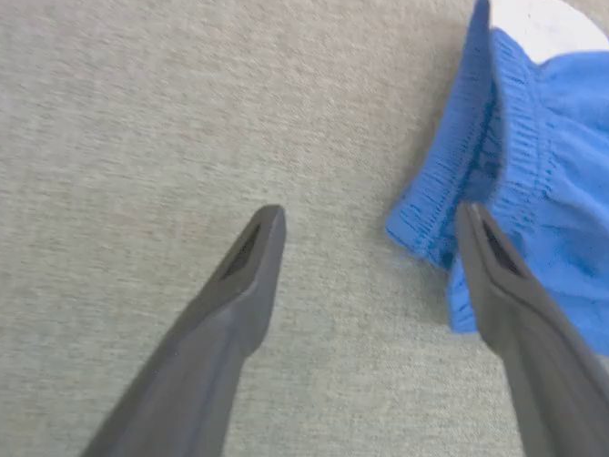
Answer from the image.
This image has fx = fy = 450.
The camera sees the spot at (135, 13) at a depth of 0.17m.
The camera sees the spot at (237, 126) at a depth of 0.17m.
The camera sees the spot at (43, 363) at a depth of 0.16m.
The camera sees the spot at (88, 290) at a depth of 0.16m.
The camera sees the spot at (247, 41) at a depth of 0.18m.
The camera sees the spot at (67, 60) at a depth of 0.17m.
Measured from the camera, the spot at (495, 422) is 0.19m away.
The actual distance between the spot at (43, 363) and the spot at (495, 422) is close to 0.17m.
